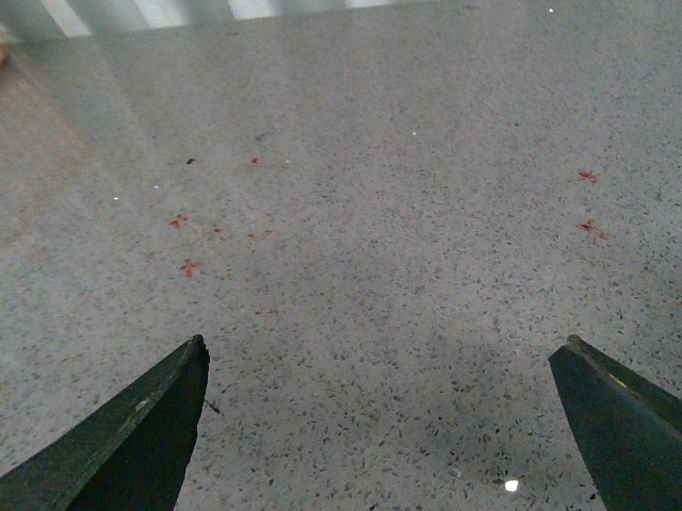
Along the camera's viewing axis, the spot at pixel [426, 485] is 18.1 cm out.
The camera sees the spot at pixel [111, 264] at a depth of 30.6 cm.
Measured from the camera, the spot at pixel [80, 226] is 34.2 cm away.
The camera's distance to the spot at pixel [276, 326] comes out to 24.5 cm.
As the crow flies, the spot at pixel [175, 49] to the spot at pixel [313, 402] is 50.8 cm.
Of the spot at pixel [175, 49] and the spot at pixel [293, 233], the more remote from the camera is the spot at pixel [175, 49].
